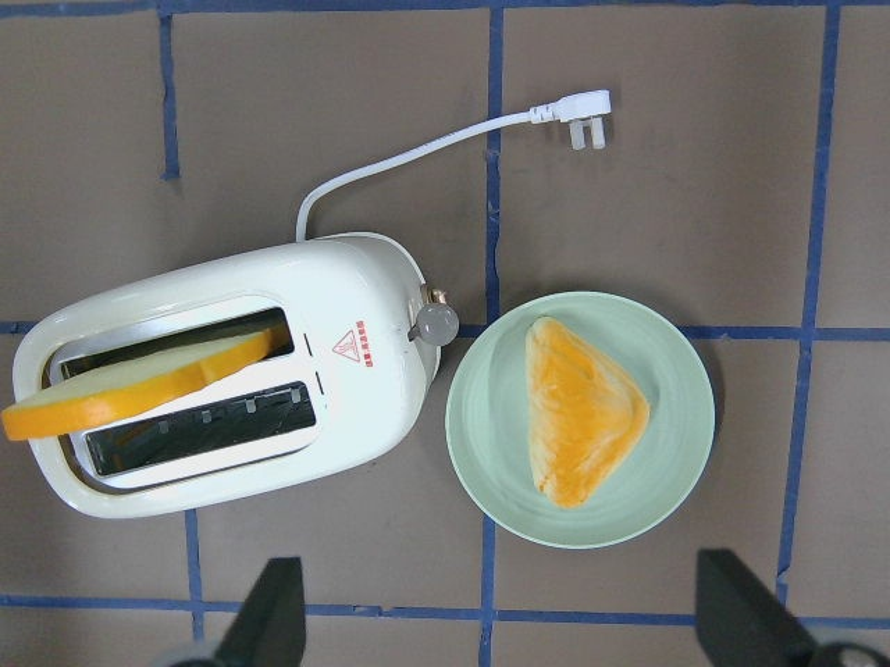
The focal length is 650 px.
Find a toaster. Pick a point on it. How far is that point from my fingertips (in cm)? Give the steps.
Where the fingertips would meet: at (495, 566), depth ~ 16.0 cm
Toaster: at (134, 459), depth ~ 38.1 cm
Ahead = object depth - fingertip depth = 38.1 - 16.0 = 22.1 cm
Right of the fingertips ~ -19.7 cm
Down from the fingertips ~ 1.7 cm
Total distance = sqrt(ahead**2 + right**2 + down**2) = sqrt(22.1**2 + (-19.7)**2 + 1.7**2) = 29.7 cm
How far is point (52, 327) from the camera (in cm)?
34.8
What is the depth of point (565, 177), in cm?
47.6
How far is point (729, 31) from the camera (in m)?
0.455
